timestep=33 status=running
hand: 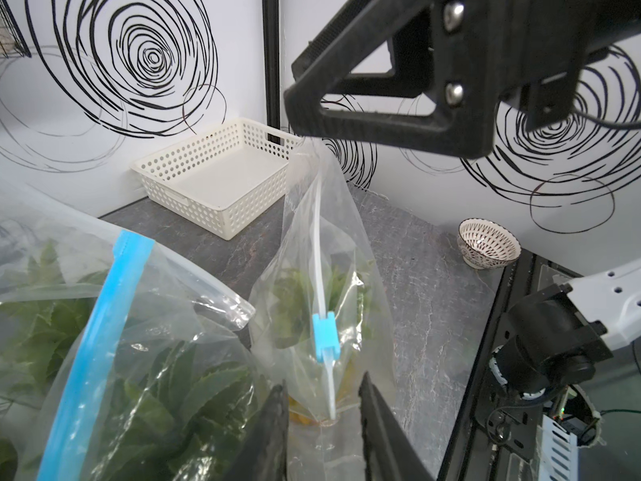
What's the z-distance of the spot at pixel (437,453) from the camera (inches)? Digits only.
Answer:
12.6
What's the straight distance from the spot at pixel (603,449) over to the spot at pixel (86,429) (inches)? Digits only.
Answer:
21.1
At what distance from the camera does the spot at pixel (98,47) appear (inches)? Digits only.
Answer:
18.8
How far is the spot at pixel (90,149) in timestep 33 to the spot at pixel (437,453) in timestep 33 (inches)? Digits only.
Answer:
29.4
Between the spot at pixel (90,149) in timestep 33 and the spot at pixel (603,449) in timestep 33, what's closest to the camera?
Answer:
spot at pixel (603,449) in timestep 33
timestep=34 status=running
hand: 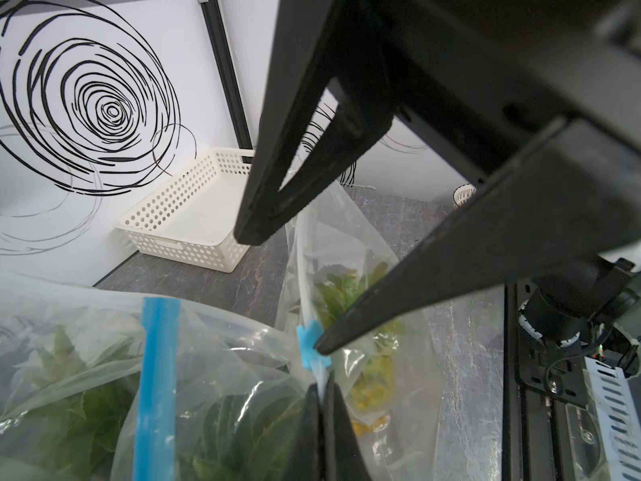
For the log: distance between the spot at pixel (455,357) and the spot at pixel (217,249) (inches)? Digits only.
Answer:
16.0
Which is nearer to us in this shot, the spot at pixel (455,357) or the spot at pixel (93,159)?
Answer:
spot at pixel (455,357)
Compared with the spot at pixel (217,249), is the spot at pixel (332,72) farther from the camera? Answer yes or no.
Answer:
No.
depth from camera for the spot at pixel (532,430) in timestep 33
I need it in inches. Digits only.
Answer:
13.2
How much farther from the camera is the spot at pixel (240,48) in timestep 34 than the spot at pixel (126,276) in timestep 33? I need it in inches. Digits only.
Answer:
22.4
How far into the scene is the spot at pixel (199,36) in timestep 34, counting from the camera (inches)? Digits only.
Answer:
25.8
